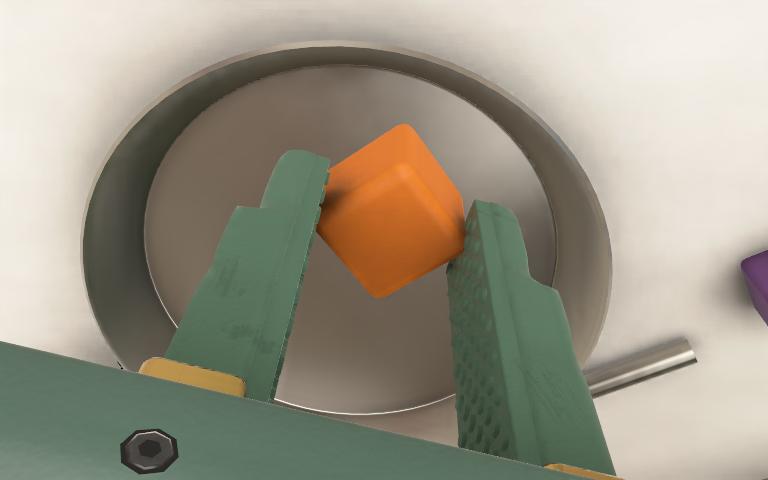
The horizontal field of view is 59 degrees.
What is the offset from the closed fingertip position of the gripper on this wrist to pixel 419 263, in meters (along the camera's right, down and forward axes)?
(0.006, 0.011, -0.006)

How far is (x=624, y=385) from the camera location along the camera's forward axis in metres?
0.272

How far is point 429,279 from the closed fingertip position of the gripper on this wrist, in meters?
0.104

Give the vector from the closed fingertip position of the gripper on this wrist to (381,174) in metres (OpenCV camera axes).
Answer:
(-0.002, -0.008, -0.015)

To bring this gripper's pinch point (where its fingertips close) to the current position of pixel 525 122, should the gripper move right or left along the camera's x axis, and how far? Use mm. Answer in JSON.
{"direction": "right", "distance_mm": 40}

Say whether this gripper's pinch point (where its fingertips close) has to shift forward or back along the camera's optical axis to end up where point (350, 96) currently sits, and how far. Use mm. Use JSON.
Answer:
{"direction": "forward", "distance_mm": 64}

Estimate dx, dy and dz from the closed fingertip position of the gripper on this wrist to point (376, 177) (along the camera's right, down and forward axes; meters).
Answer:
(-0.003, -0.007, -0.014)

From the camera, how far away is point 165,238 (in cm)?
24.7

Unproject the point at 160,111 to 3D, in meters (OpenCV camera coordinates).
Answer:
(-0.066, -0.038, 0.199)

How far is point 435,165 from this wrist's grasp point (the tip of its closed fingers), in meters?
0.016

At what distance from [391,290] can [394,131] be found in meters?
0.036

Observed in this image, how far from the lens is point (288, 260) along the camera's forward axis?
10.9cm

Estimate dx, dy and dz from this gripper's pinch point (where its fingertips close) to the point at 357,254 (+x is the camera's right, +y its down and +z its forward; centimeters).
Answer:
(-0.7, 0.9, -0.7)

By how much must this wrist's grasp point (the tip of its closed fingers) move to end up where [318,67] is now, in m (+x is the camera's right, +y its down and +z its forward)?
(-0.022, -0.049, 0.060)

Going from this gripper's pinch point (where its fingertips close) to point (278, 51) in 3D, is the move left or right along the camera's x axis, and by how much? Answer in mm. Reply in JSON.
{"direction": "left", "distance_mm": 31}

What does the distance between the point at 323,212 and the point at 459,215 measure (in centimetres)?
3.1

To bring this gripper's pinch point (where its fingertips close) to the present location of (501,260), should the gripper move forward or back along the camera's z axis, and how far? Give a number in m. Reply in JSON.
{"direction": "back", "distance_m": 0.024}

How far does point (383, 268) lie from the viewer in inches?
5.81

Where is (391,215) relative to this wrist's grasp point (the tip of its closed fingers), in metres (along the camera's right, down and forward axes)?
(0.000, 0.000, -0.012)

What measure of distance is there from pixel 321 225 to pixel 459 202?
35mm
